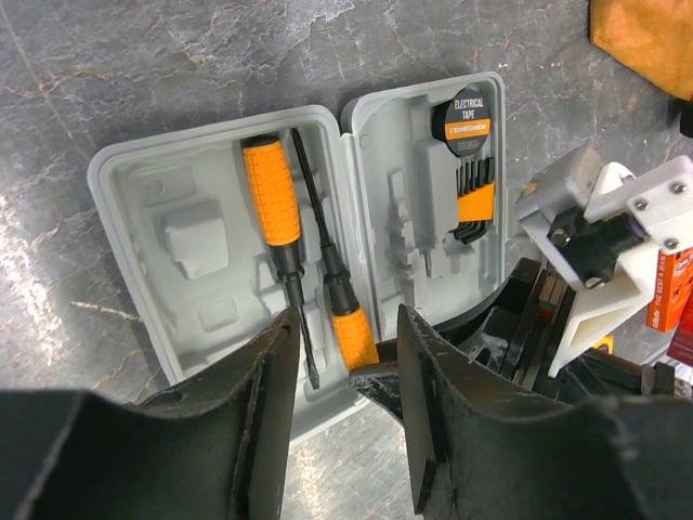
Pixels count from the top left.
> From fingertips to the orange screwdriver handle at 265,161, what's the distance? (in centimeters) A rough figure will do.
10 centimeters
